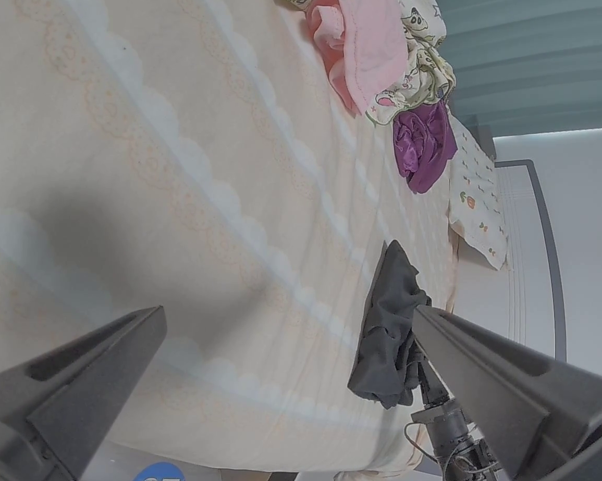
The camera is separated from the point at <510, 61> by 42 inches.
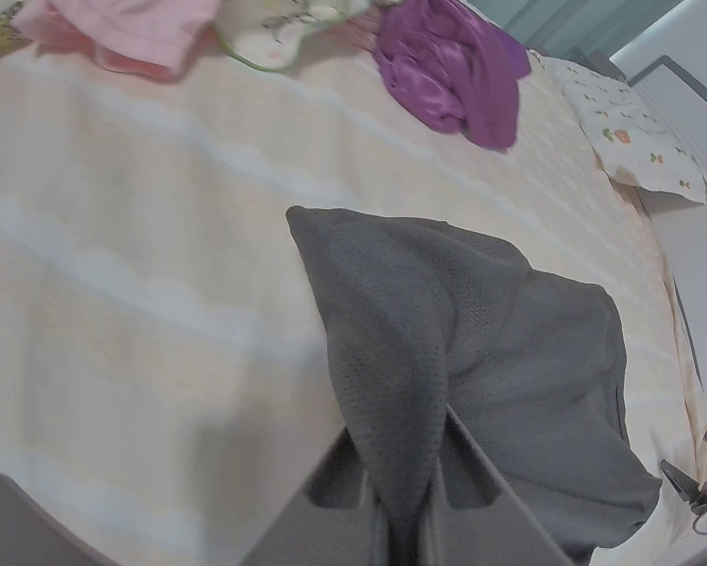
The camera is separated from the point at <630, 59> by 27 inches.
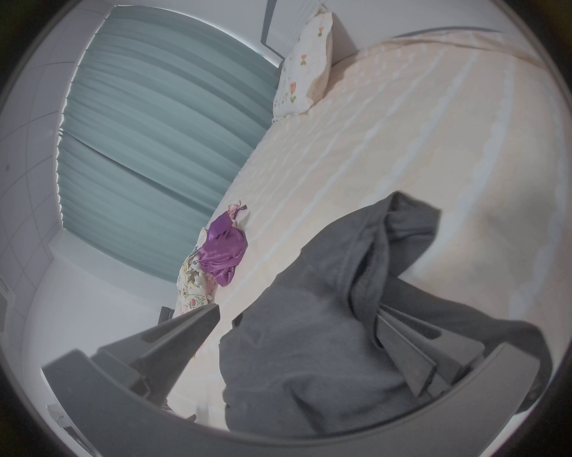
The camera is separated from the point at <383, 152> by 6 inches.
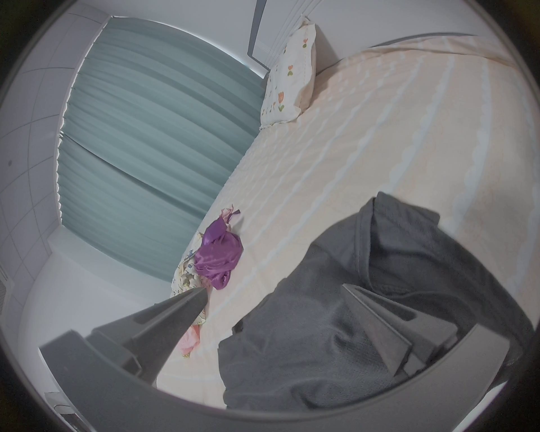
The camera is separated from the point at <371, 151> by 7 inches.
